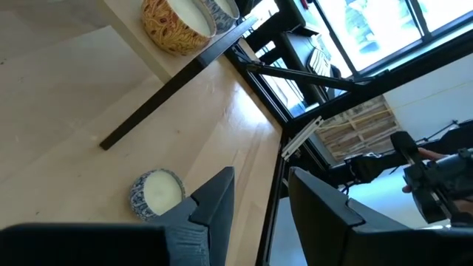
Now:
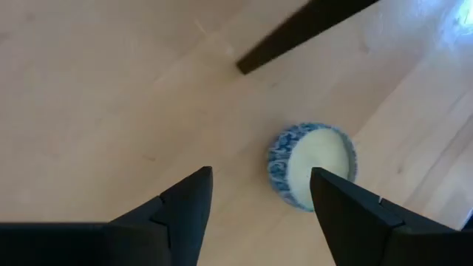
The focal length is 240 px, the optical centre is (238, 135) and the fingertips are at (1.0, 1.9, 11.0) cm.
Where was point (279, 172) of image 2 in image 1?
[139, 199]
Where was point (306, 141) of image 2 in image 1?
[152, 178]
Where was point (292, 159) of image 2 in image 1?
[145, 189]
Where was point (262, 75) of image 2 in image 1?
[117, 150]
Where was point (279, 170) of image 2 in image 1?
[139, 197]
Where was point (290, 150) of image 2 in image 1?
[143, 184]
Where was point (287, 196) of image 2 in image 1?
[146, 213]
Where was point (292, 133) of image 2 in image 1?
[142, 176]
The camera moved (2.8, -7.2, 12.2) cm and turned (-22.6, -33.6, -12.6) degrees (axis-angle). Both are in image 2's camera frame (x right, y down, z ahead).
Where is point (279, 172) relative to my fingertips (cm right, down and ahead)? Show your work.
Match in image 1: (139, 199)
Lens distortion: small
Without the rotation = (139, 199) rotated by (22.6, 33.6, 12.6) degrees = (286, 94)
Shift in y = 94 − 172 = -78 px
Pixels from centre = 94 − 135 = -41 px
Depth = (focal length × move down − pixels from centre × move ahead) ÷ shift = (240 × (-7.2) − (-41) × 12.2) ÷ (-78) = (-1728 − (-500.2)) ÷ (-78) = -1227.8 ÷ (-78) = 15.7 cm
Right of the camera = (x − centre x) × depth ÷ focal length = (279 − 238) × 15.7 ÷ 240 = 2.7 cm
Down from the camera = (y − centre y) × depth ÷ focal length = (172 − 135) × 15.7 ÷ 240 = 2.4 cm
Offset = (right, down, depth) − fingertips = (2.7, 2.4, 15.7) − (1.0, 1.9, 11.0) = (1.7, 0.5, 4.7) cm
Between the fingers? no
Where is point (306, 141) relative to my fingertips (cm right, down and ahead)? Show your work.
Match in image 1: (152, 178)
Lens distortion: small
Without the rotation = (152, 178) rotated by (22.6, 33.6, 12.6) degrees = (302, 76)
Shift in y = 76 − 141 = -65 px
Pixels from centre = 76 − 135 = -59 px
Depth = (focal length × move down − pixels from centre × move ahead) ÷ shift = (240 × (-7.2) − (-59) × 12.2) ÷ (-65) = (-1728 − (-719.8)) ÷ (-65) = -1008.2 ÷ (-65) = 15.5 cm
Right of the camera = (x − centre x) × depth ÷ focal length = (306 − 238) × 15.5 ÷ 240 = 4.4 cm
Down from the camera = (y − centre y) × depth ÷ focal length = (141 − 135) × 15.5 ÷ 240 = 0.4 cm
Offset = (right, down, depth) − fingertips = (4.4, 0.4, 15.5) − (1.0, 1.9, 11.0) = (3.4, -1.5, 4.5) cm
Between the fingers? no
